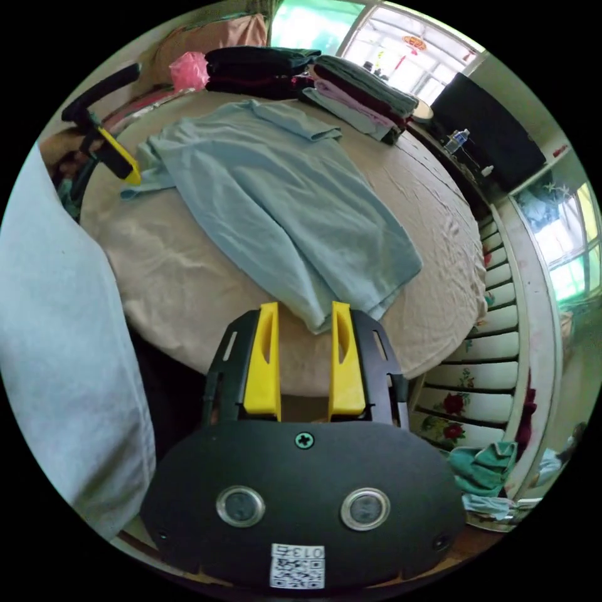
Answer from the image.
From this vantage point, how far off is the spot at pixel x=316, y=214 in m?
0.203 meters
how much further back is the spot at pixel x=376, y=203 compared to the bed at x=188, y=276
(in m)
0.060 meters
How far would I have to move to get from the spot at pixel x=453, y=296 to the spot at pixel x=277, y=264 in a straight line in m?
0.325 meters
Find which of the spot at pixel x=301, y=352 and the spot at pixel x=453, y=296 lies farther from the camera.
The spot at pixel x=453, y=296
